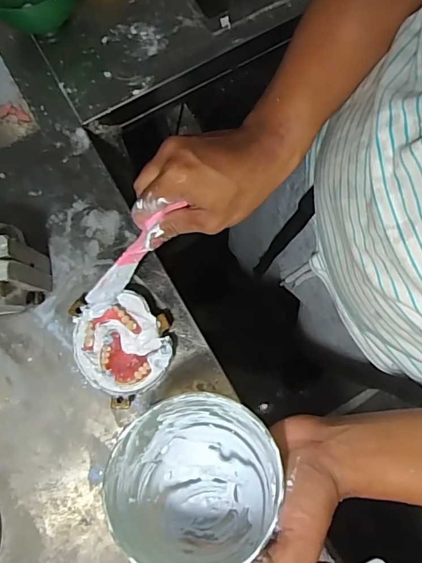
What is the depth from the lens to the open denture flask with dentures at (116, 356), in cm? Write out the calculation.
Edge pixels: (126, 289), (126, 408)
Actual size parallel to the image plane: about 12.5 cm
Size in the image = 408 - 289 = 119 px
Focal length: about 450 px
Depth = focal length * actual size / size in the image = 450 * 12.5 / 119 = 47.3 cm
